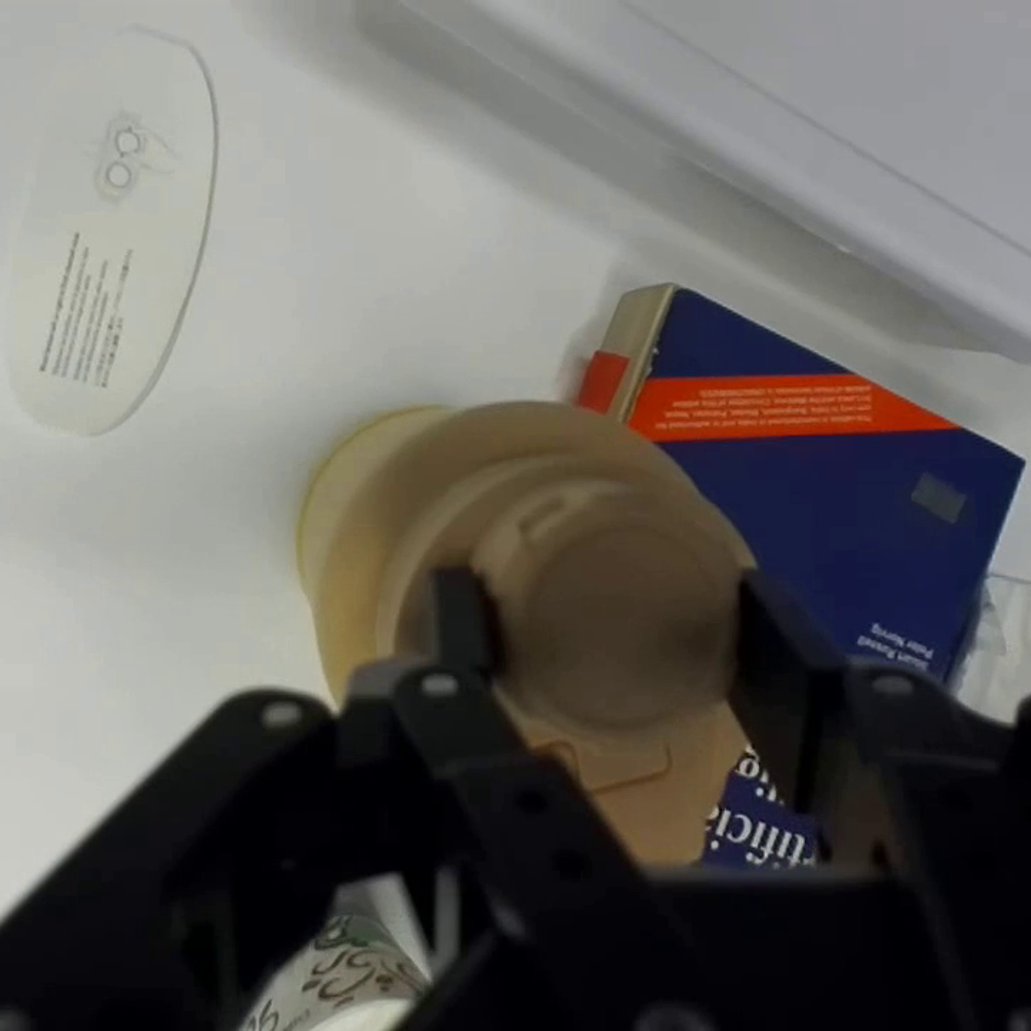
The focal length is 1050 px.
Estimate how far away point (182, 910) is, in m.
0.091
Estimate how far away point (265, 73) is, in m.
0.401
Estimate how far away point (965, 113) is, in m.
0.335
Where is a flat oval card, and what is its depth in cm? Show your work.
Pixel: (113, 231)
Endpoints: (21, 208), (202, 257)
Apparent size = √((202 − 21)² + (257 − 208)²) = 188 px
Actual size ≈ 6.7 cm
Depth = focal length × actual size / apparent size = 1050 × 6.7 / 188 = 37.4 cm
